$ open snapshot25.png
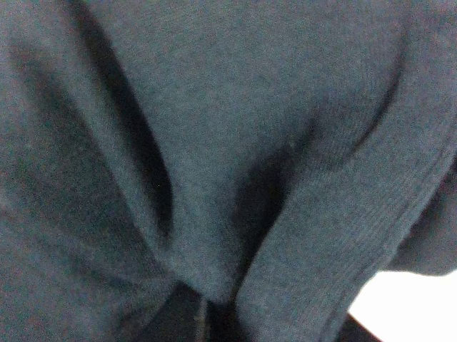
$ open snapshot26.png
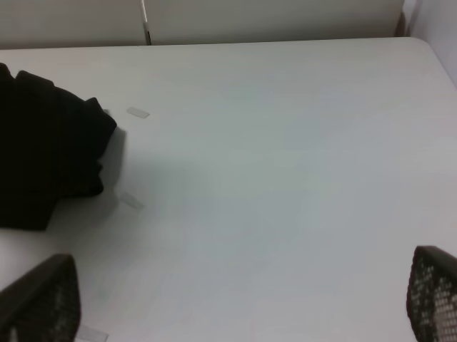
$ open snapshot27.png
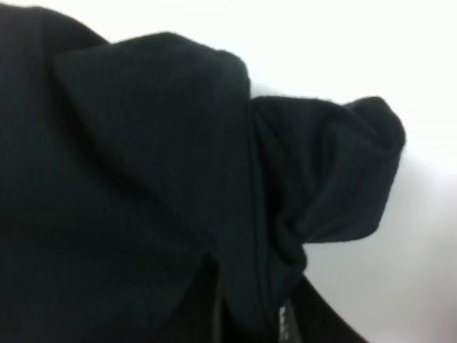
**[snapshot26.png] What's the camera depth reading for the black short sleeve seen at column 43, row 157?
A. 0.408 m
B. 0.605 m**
A

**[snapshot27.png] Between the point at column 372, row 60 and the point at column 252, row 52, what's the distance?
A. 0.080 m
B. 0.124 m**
A

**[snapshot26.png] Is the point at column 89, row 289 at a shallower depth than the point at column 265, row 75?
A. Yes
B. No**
A

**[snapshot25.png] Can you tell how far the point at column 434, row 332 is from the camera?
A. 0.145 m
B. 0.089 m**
A

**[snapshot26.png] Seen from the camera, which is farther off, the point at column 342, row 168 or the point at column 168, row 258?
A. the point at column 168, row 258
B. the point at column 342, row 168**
B

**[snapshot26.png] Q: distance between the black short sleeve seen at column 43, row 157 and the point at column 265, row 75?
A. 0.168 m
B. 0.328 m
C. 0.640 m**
B

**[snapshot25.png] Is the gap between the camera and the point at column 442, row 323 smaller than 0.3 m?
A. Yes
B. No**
A

